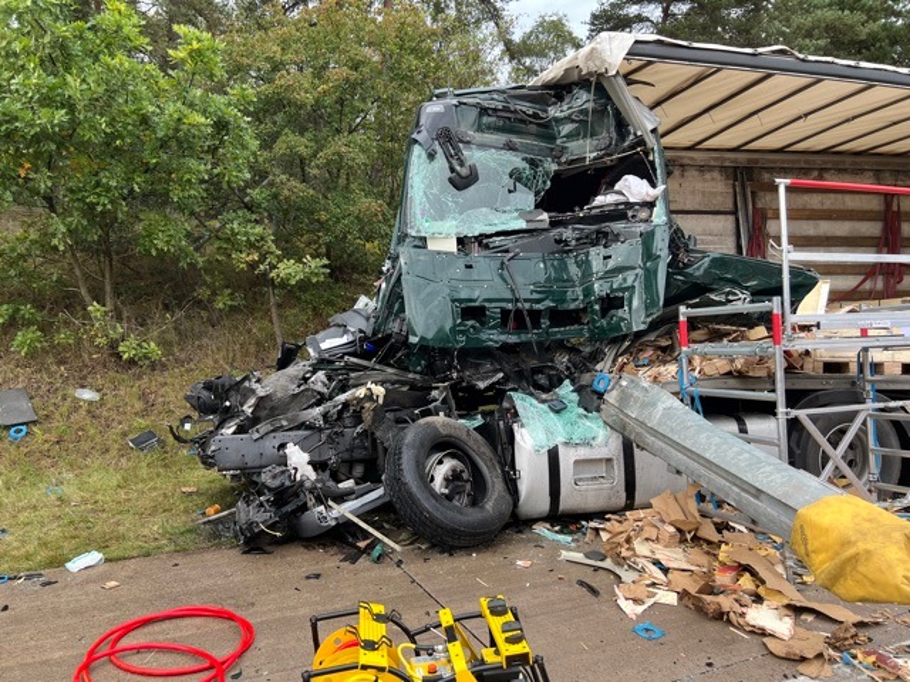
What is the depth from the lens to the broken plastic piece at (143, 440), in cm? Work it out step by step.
Edge pixels: (128, 440), (162, 440)
Physical size across the view ≈ 33.3 cm
Size in pixels = 162 - 128 = 34 px
Focal length ≈ 640 px
Distance = focal length × physical size / size in pixels = 640 × 33.3 / 34 = 626.8 cm
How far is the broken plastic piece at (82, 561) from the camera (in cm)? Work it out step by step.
Edge pixels: (65, 568), (103, 554)
Physical size across the view ≈ 24.2 cm
Size in pixels = √((103 - 65)² + (568 - 554)²) = 40 px
Distance = focal length × physical size / size in pixels = 640 × 24.2 / 40 = 387.2 cm
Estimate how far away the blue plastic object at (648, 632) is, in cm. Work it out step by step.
Edge pixels: (636, 624), (660, 638)
Physical size across the view ≈ 12.7 cm
Size in pixels = √((660 - 636)² + (638 - 624)²) = 28 px
Distance = focal length × physical size / size in pixels = 640 × 12.7 / 28 = 290.3 cm
